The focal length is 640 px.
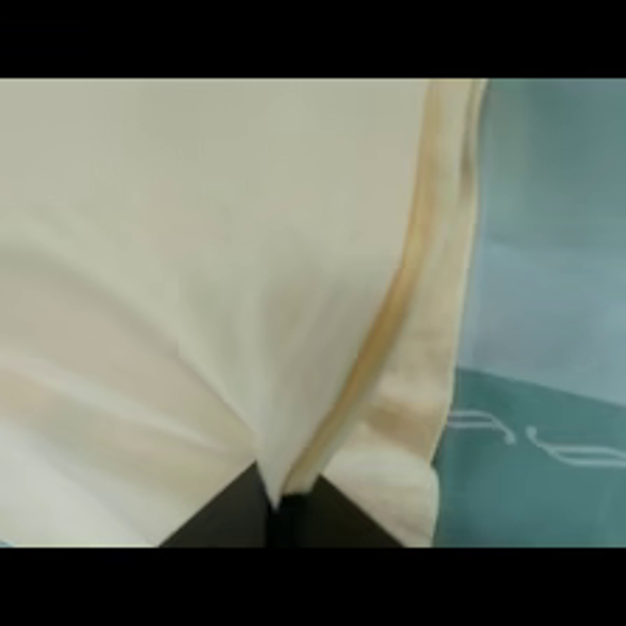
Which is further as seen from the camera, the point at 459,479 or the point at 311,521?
the point at 459,479

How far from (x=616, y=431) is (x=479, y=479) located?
5.0 cm

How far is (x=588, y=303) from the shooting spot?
0.534ft

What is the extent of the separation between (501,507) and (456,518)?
1.9 cm

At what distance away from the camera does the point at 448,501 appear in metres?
0.23

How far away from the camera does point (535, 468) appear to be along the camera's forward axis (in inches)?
7.99

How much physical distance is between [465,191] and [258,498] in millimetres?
93

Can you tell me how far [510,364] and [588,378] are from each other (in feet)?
0.07

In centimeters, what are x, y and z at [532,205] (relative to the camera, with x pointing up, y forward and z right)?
(3.5, 15.6, 6.3)

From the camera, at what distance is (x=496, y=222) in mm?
163

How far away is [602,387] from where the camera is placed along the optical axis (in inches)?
6.89

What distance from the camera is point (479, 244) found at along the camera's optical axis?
169mm

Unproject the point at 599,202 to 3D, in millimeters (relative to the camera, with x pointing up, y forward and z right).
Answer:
(33, 148, 75)

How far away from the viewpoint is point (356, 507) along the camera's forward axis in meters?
0.15

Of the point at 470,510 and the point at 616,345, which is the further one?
the point at 470,510

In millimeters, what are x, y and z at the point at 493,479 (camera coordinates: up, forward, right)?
(-44, 215, 74)

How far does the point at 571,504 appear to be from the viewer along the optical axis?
204mm

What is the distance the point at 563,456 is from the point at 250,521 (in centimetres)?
10.7

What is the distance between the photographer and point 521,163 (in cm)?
15.2

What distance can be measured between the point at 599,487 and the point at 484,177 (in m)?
0.10
